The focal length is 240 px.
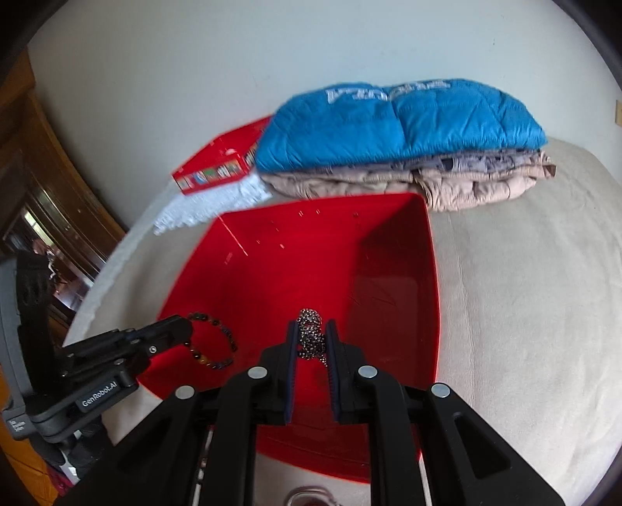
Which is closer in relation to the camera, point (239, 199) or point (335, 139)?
point (335, 139)

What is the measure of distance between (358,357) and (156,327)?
0.461 ft

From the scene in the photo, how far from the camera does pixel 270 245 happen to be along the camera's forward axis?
32.1 cm

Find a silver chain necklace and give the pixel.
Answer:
(310, 334)

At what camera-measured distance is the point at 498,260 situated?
0.198 meters

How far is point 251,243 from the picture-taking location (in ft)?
1.082

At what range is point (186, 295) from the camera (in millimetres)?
248

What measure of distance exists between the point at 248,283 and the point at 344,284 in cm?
12.3

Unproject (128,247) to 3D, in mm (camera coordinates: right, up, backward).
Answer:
(-530, 52, -548)

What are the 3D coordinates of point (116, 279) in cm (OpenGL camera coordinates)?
(-49.4, -3.5, -45.8)

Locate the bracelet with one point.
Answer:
[217,342]

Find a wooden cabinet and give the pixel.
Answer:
(35, 187)

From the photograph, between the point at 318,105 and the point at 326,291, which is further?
the point at 318,105

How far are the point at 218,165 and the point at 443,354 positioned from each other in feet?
1.638

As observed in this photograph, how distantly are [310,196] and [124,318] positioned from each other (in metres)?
0.407

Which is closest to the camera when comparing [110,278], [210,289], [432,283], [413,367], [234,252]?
[432,283]

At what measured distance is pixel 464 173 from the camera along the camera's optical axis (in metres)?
0.255

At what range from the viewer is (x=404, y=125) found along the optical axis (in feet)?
0.871

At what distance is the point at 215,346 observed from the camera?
24.8 centimetres

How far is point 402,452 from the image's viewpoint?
0.042 metres
